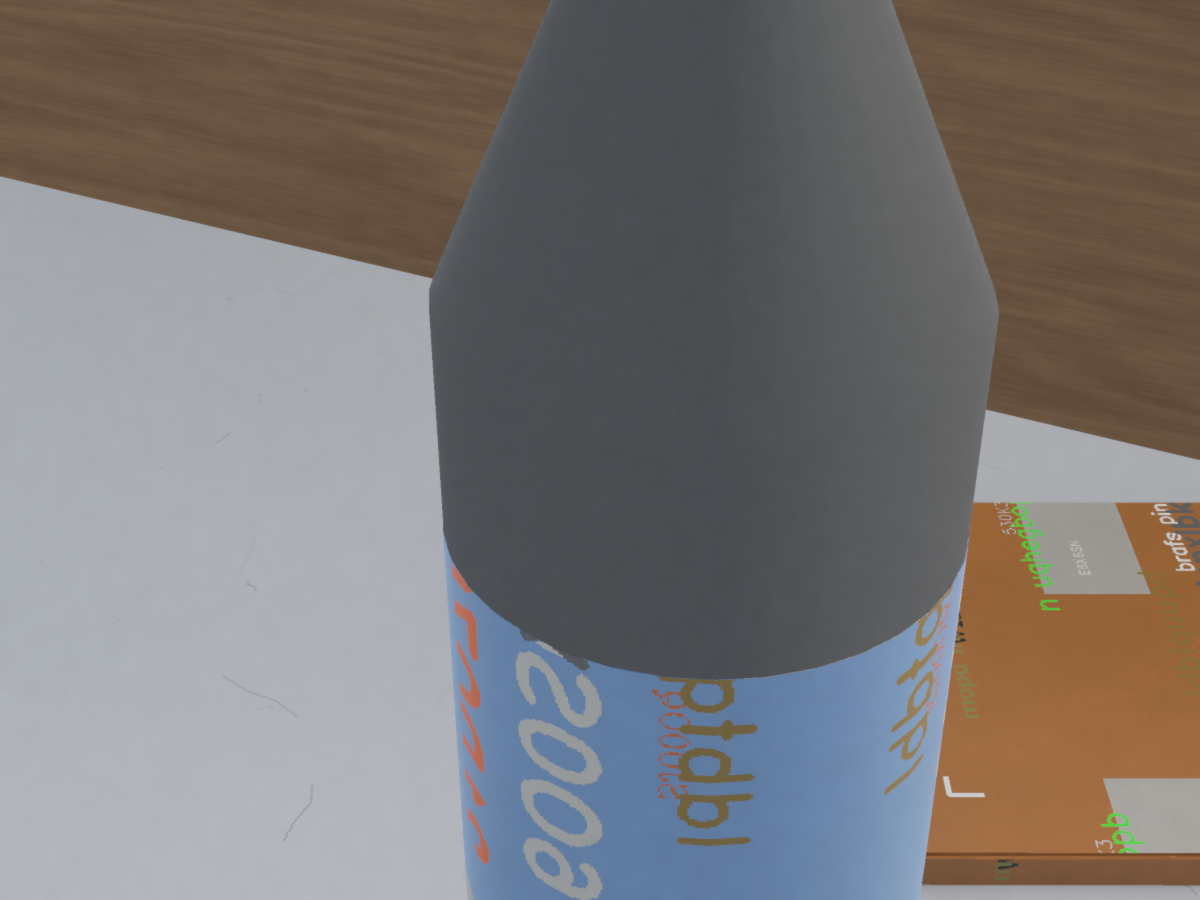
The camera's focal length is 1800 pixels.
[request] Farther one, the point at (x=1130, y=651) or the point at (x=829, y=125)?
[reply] The point at (x=1130, y=651) is farther.
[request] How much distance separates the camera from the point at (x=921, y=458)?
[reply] Its depth is about 0.22 metres.
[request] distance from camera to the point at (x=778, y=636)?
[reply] Roughly 0.23 metres from the viewpoint.
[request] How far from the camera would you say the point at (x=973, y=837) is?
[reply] About 0.40 metres.
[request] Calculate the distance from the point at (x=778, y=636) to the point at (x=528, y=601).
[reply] Looks like 0.03 metres.
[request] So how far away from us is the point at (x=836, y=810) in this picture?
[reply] Looks like 0.25 metres.
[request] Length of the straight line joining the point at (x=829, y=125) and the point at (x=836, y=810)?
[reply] About 0.10 metres, straight-line.
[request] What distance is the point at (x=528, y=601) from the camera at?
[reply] 0.24 metres, roughly.
